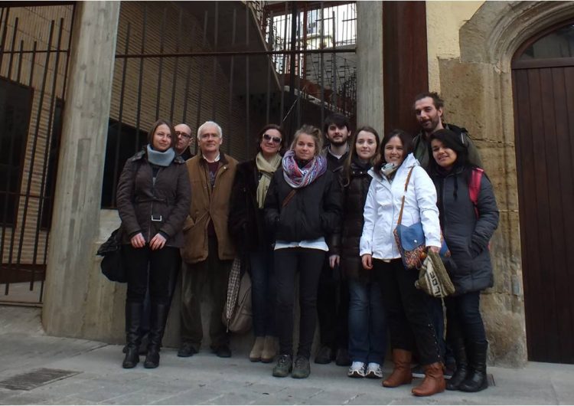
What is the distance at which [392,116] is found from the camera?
4.33 meters

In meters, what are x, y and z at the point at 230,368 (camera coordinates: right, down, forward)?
(-0.45, 1.32, 3.66)

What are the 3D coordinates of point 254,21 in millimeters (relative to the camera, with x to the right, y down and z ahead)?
(-551, -3066, 7805)

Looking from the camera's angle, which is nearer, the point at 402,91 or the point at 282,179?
the point at 282,179

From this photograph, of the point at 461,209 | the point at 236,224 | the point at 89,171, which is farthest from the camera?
the point at 89,171

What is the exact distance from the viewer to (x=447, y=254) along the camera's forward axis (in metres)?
3.07

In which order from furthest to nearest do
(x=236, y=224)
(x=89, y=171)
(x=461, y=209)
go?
(x=89, y=171), (x=236, y=224), (x=461, y=209)

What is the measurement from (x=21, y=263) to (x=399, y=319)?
706 cm

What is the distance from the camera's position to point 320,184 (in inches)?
140

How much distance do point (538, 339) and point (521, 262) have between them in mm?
692

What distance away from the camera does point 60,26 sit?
216 inches

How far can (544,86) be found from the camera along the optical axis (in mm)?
4242

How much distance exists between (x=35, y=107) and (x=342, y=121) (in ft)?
22.6

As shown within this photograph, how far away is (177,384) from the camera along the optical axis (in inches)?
125

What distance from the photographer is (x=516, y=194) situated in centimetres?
403

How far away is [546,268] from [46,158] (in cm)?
531

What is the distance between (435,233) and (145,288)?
2283 millimetres

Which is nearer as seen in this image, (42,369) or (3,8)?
(42,369)

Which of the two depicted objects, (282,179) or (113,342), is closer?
(282,179)

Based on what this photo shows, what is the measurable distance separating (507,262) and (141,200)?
3.12 metres

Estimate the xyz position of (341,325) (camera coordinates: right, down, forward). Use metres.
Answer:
(0.46, 1.02, 3.84)

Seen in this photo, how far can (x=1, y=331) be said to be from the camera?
15.5 feet

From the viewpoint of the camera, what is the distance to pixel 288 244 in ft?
11.4
